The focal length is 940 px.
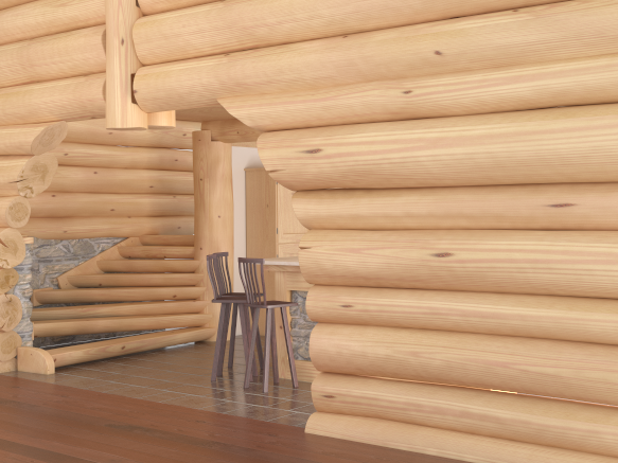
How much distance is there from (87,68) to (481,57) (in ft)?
14.7

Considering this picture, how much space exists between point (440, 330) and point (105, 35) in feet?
14.9

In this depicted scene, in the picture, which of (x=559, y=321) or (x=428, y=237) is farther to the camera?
(x=428, y=237)

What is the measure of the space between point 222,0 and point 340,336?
3.26 metres

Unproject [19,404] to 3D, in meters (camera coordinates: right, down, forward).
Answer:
(-2.70, 1.61, 8.76)

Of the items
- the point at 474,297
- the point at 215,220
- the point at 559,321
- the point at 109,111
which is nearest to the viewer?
the point at 559,321

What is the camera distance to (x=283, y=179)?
777 centimetres

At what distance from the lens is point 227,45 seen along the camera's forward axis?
8.25m

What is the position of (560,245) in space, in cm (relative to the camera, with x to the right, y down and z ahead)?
(168, 9, 631)

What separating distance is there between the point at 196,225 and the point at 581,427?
7.69m

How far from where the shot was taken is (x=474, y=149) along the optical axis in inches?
260

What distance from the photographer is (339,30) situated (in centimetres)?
752

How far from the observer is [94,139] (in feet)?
42.5

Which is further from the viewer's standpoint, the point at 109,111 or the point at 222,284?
the point at 222,284

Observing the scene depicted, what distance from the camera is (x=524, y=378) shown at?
6458mm

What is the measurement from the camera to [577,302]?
6.31 meters

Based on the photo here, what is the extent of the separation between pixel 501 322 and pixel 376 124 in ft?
5.94

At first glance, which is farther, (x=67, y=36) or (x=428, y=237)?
(x=67, y=36)

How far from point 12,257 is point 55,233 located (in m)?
2.02

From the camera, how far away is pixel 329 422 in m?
7.48

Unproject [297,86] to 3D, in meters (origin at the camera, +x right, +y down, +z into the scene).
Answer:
(-0.10, -1.20, 7.76)

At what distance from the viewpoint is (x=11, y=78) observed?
10.2 m

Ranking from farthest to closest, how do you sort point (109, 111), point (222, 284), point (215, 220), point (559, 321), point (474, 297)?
point (215, 220) → point (222, 284) → point (109, 111) → point (474, 297) → point (559, 321)
